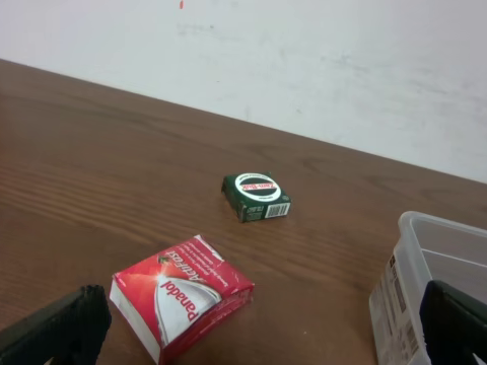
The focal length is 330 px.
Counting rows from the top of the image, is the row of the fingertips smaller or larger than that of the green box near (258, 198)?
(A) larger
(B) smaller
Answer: (A)
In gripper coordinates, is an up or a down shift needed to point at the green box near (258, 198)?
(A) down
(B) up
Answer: (A)
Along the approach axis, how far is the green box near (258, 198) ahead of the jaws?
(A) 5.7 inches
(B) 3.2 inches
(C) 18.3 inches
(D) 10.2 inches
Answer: (D)
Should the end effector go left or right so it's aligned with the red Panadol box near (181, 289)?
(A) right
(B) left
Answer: (B)
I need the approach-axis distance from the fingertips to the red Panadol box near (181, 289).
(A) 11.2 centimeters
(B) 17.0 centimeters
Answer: (A)
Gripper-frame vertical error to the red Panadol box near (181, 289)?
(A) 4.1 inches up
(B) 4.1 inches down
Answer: (B)
